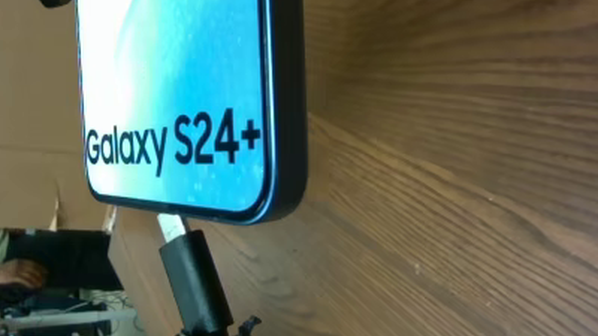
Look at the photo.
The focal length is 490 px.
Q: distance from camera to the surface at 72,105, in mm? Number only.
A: 785
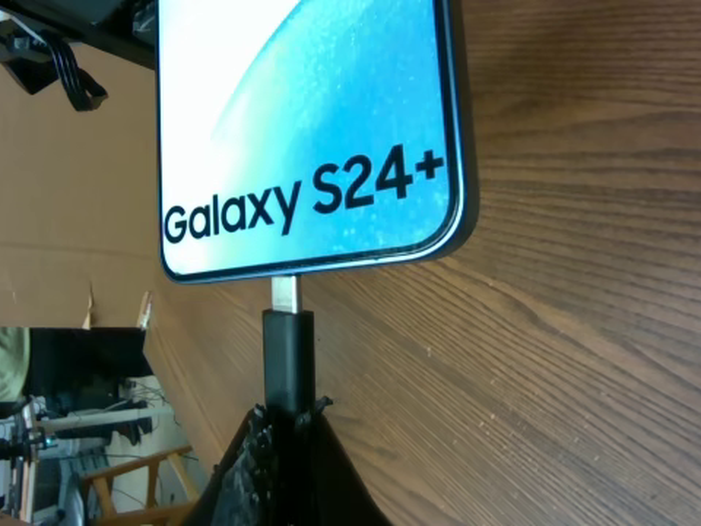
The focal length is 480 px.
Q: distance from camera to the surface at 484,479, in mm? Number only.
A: 330
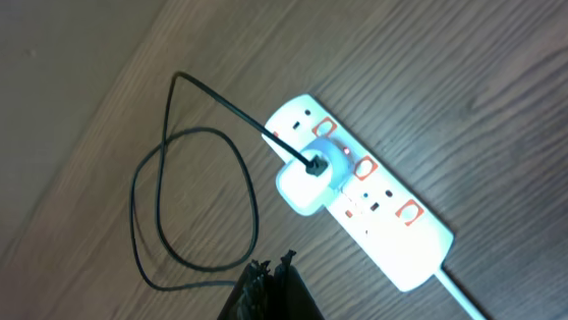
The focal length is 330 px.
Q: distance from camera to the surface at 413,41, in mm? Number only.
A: 310
